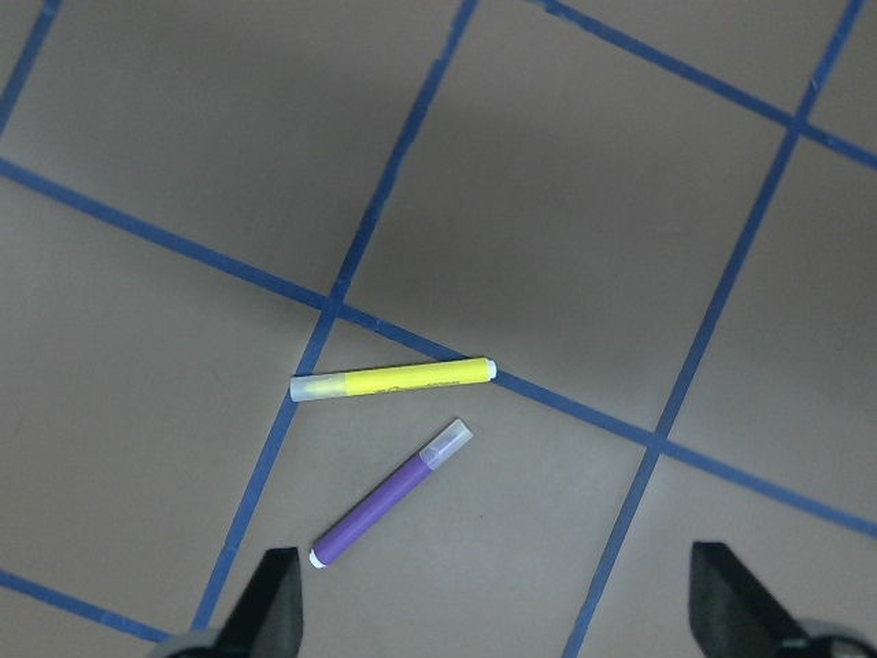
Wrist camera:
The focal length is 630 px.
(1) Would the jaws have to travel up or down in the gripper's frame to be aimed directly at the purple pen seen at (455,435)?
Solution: down
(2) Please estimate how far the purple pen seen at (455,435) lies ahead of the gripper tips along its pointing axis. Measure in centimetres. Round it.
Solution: 24 centimetres
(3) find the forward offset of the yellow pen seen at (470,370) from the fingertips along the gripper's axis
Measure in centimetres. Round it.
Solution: 24 centimetres
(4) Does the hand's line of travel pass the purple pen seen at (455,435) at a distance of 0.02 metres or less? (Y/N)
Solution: N
